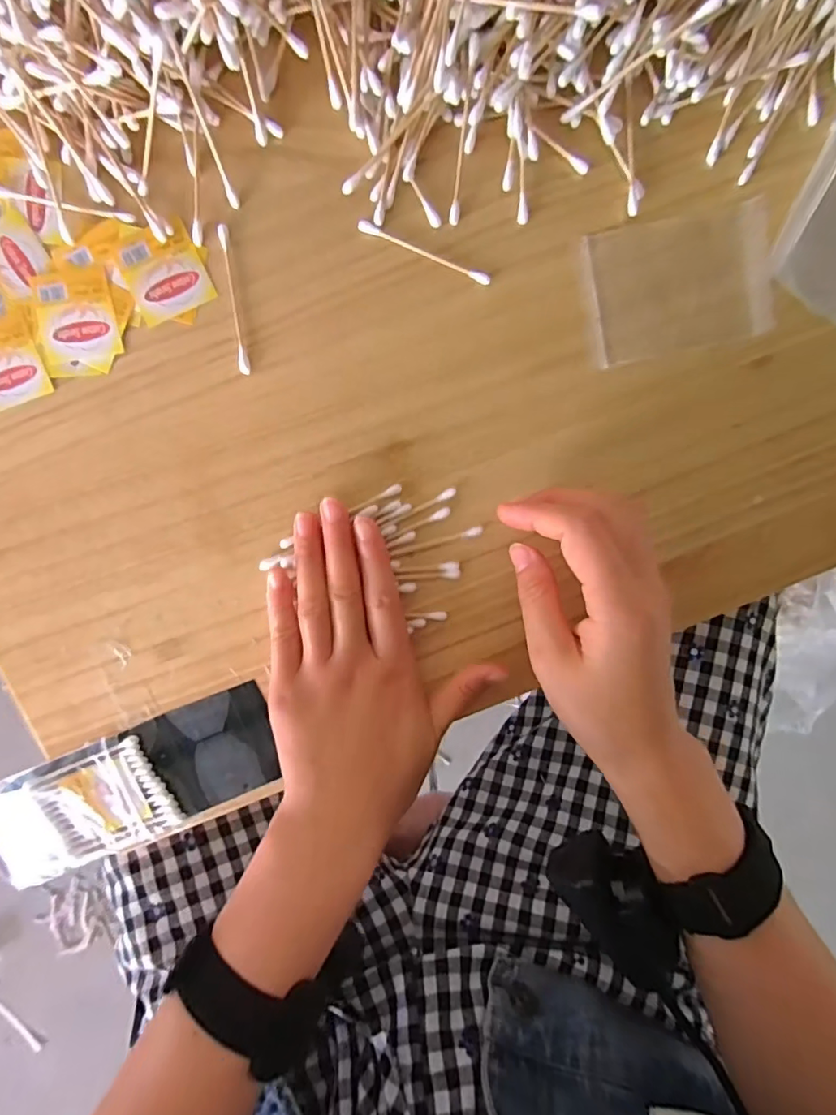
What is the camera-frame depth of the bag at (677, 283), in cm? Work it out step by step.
Opposite edges: (586, 302), (770, 265)
Real size across the view ≈ 9.8 cm
Apparent size = √((770 - 586)² + (302 - 265)²) = 188 px
Focal length ≈ 530 px
Distance from the camera = focal length · real size / apparent size = 530 · 9.8 / 188 = 27.6 cm
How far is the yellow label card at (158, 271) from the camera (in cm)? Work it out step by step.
Opposite edges: (144, 229), (179, 320)
Real size across the view ≈ 4.9 cm
Apparent size = √((179 - 144)² + (320 - 229)²) = 97 px
Distance from the camera = focal length · real size / apparent size = 530 · 4.9 / 97 = 26.8 cm
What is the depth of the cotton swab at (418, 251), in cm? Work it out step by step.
Opposite edges: (357, 224), (490, 283)
Real size across the view ≈ 7.4 cm
Apparent size = √((490 - 357)² + (283 - 224)²) = 145 px
Distance from the camera = focal length · real size / apparent size = 530 · 7.4 / 145 = 27.0 cm
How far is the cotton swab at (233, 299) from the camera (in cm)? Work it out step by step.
Opposite edges: (222, 223), (246, 376)
Real size across the view ≈ 7.8 cm
Apparent size = √((246 - 222)² + (376 - 223)²) = 155 px
Distance from the camera = focal length · real size / apparent size = 530 · 7.8 / 155 = 26.7 cm
